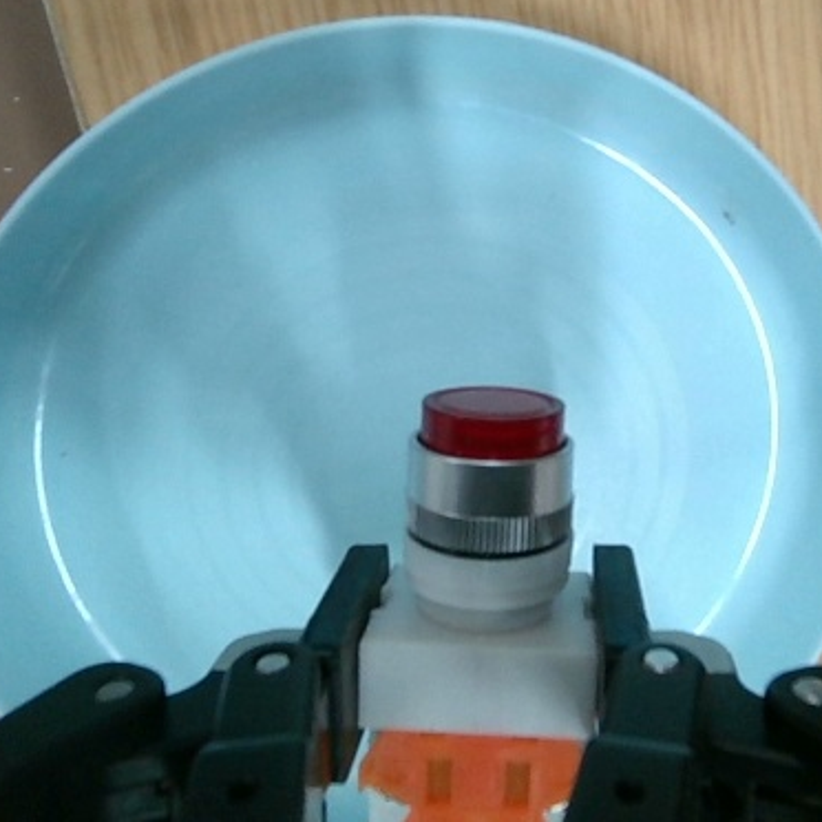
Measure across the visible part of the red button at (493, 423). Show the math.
True size: about 2.2 cm
Edges: (423, 423), (562, 423)
Apparent size = 562 - 423 = 139 px
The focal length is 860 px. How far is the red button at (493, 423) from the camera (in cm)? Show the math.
Distance = focal length * true size / apparent size = 860 * 2.2 / 139 = 13.6 cm
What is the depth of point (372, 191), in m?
0.169
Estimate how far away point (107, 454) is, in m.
0.171
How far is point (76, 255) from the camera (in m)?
0.157
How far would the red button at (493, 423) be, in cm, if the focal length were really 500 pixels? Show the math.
Distance = focal length * true size / apparent size = 500 * 2.2 / 139 = 7.9 cm
